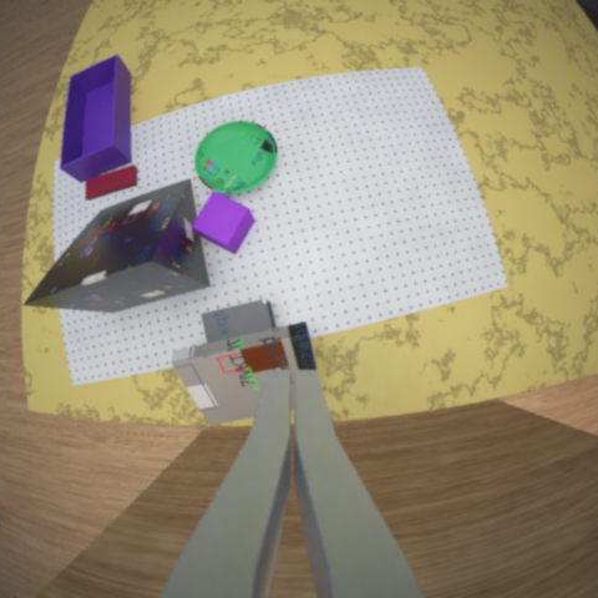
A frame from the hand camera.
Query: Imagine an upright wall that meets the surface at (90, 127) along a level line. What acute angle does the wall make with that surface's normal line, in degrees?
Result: 2°
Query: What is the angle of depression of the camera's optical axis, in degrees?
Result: 86°
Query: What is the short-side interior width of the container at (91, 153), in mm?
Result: 79 millimetres
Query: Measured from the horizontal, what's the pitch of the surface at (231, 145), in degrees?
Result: 1°
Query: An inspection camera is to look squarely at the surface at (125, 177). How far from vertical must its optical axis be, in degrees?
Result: 1°
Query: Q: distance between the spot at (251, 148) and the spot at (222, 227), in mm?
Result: 123 millimetres
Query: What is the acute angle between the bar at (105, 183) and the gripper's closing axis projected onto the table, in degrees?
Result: 9°
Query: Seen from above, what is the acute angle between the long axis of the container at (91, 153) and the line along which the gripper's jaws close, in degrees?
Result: 78°
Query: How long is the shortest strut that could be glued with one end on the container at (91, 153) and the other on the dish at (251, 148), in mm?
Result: 96 millimetres
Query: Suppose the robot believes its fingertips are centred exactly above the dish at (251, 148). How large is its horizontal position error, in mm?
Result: 227 millimetres
